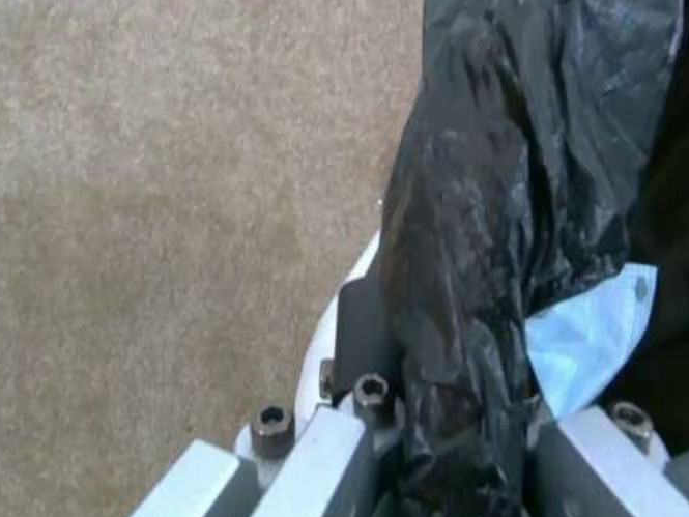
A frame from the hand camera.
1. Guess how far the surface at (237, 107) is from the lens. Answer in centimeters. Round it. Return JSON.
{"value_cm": 49}
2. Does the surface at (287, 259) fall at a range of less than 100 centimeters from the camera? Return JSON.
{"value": true}
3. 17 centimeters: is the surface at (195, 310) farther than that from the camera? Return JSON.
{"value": true}
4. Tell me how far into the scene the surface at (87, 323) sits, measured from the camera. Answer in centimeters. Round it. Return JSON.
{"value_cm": 39}
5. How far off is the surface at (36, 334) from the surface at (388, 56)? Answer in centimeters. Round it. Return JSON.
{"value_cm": 41}
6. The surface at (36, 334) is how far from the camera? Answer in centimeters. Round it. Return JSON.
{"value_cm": 38}
